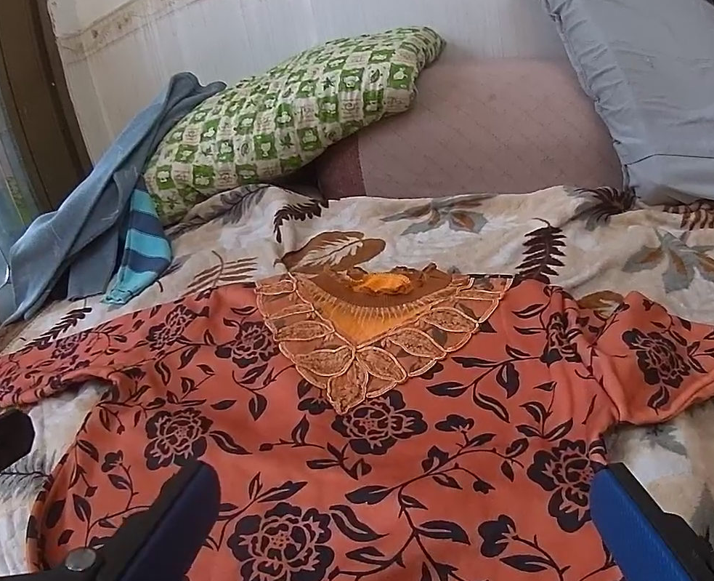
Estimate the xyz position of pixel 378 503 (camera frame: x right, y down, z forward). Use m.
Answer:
(0.012, 0.136, 0.264)

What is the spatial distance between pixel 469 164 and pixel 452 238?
19.4 centimetres

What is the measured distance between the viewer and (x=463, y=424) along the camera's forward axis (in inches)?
12.77

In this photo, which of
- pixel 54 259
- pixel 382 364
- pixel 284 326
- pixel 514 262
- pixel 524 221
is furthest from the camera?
pixel 54 259

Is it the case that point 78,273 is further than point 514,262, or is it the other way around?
point 78,273

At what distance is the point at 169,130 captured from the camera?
0.772m

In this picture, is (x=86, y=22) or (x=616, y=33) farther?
(x=86, y=22)

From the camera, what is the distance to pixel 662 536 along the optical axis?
2.56 inches

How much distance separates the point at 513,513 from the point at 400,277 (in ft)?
1.009

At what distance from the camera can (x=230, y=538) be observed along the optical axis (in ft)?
0.867

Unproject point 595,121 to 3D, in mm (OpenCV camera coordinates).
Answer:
(376, -283, 613)

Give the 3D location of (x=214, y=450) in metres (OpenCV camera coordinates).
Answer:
(-0.116, 0.124, 0.327)

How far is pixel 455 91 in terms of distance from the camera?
27.51 inches

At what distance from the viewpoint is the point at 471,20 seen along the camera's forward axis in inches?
32.74

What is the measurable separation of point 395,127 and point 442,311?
0.409 m

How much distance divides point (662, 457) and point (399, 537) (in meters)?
0.180

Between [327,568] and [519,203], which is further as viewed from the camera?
[519,203]

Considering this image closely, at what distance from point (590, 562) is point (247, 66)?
1.190m

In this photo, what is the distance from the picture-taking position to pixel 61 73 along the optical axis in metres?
1.025

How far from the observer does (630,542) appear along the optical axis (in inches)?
2.96

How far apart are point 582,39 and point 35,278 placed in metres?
1.022

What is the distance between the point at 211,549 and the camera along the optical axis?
25.9 cm

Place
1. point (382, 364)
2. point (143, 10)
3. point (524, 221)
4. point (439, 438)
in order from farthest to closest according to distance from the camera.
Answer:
point (143, 10)
point (524, 221)
point (382, 364)
point (439, 438)
